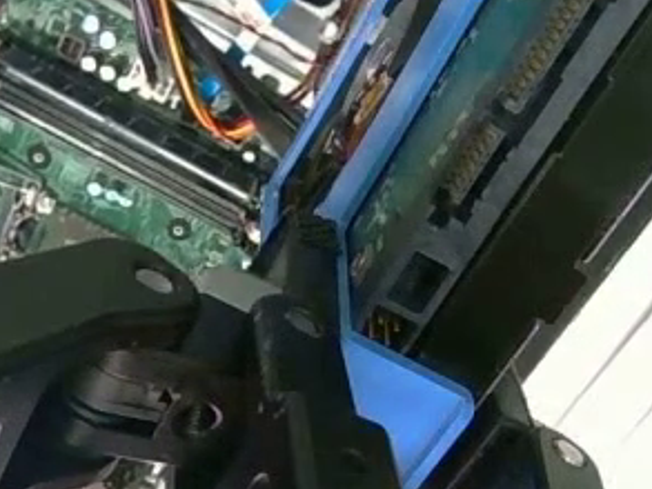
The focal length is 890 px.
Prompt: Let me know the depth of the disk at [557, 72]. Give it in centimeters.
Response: 11.8 centimeters.

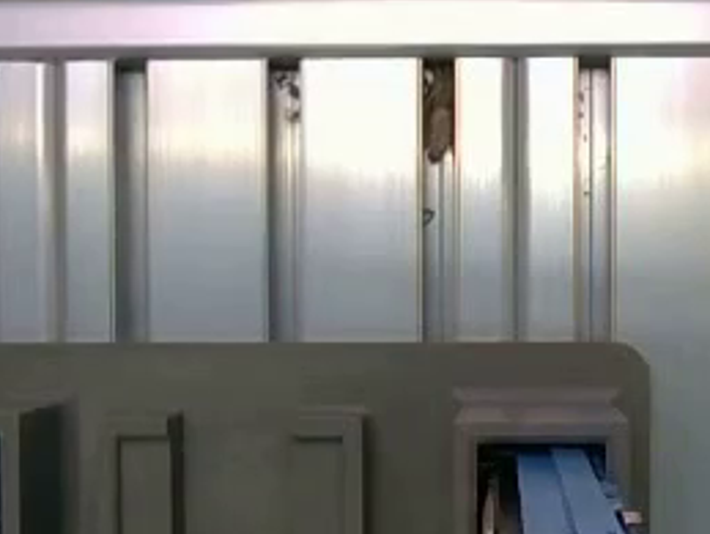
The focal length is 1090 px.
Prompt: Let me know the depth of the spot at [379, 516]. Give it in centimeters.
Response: 27.3 centimeters.

